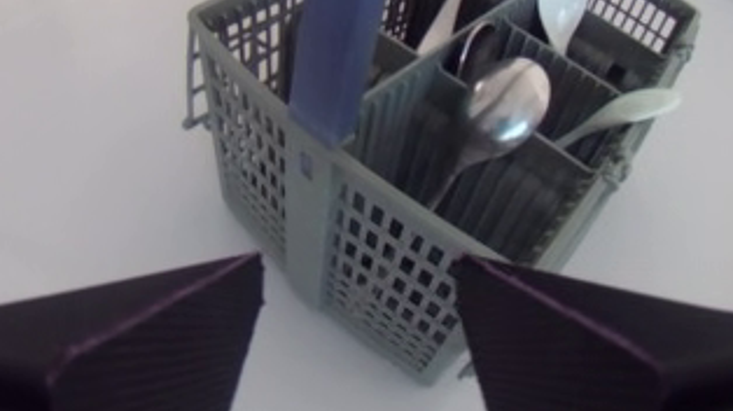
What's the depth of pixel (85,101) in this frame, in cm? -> From where the picture was taken, pixel (85,101) is about 30.1 cm away.
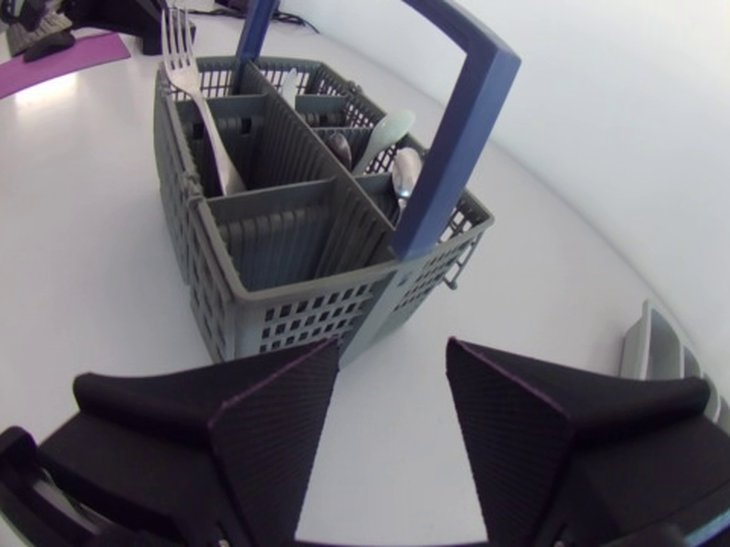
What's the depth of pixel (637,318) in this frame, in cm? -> From where the picture was taken, pixel (637,318) is about 42.0 cm away.
